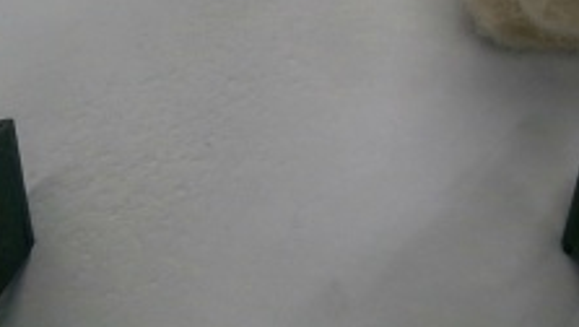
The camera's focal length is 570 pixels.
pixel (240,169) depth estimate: 10 cm.
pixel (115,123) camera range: 10 cm.
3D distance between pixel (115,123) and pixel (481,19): 7 cm.
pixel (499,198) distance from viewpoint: 10 cm.
